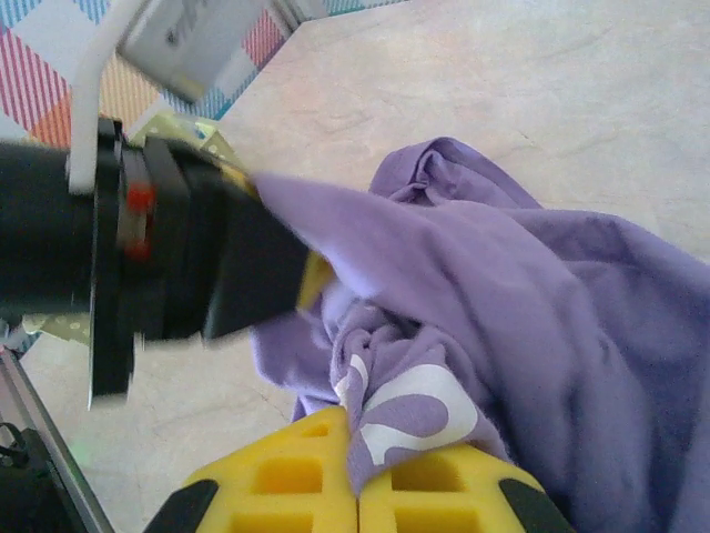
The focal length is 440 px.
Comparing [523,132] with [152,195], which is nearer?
[152,195]

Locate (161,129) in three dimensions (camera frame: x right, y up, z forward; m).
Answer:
(-0.267, 0.197, 0.615)

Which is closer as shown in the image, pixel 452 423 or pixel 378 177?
pixel 452 423

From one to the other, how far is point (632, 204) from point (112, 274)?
1.021 ft

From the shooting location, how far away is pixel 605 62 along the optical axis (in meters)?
0.373

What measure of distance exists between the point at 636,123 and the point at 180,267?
1.143ft

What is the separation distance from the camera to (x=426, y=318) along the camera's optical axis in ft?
0.354

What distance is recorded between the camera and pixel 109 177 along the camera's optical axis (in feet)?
0.386

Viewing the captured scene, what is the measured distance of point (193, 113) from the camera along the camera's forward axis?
73.6cm

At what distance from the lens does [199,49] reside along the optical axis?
12.1 centimetres

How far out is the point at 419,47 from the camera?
0.535 metres

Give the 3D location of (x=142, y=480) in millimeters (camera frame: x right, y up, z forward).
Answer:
(-173, -177, 361)

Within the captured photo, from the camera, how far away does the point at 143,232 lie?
0.378 feet

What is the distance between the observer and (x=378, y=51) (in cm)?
57.9

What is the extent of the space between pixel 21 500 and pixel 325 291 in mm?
393

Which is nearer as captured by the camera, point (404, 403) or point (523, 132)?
point (404, 403)

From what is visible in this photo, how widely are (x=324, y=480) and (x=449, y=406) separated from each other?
23mm
